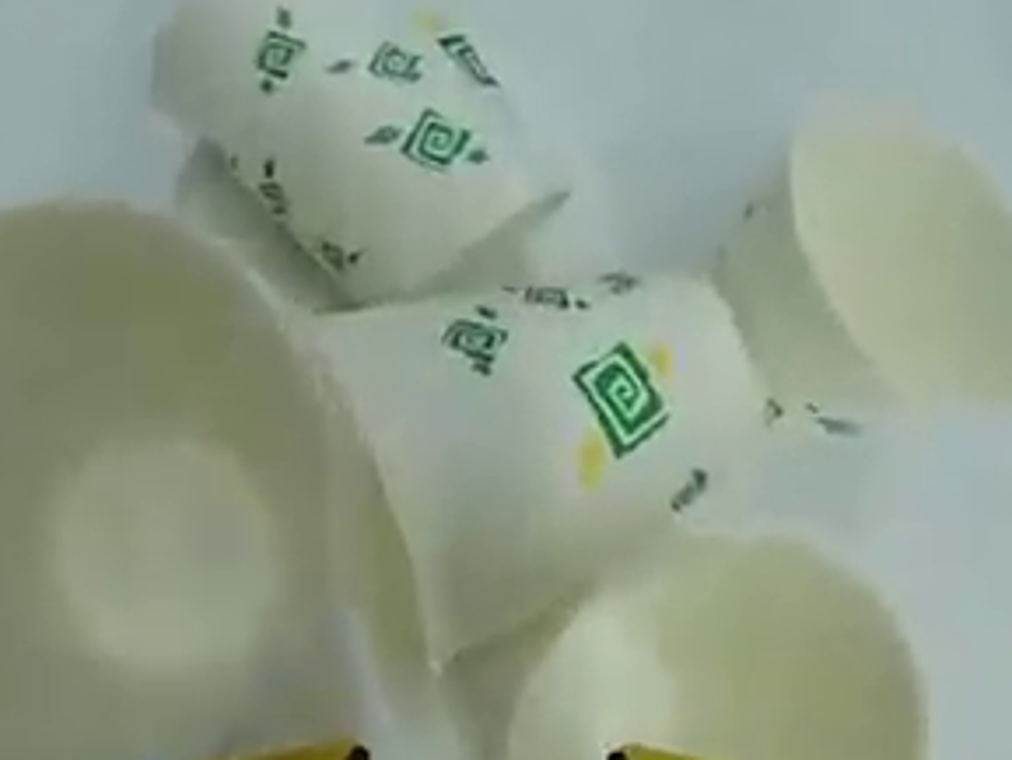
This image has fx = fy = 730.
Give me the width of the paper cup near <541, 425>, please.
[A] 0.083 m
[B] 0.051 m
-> B
